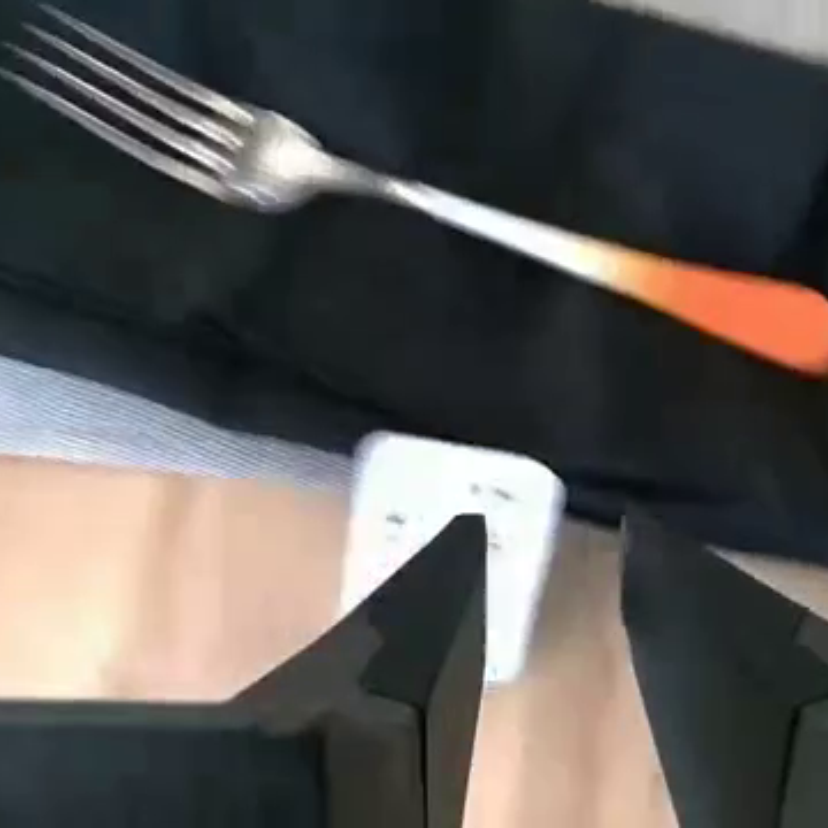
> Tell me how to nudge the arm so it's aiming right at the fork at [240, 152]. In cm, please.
6.2 cm left and 5.5 cm up.
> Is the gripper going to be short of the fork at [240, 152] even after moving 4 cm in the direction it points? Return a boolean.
True
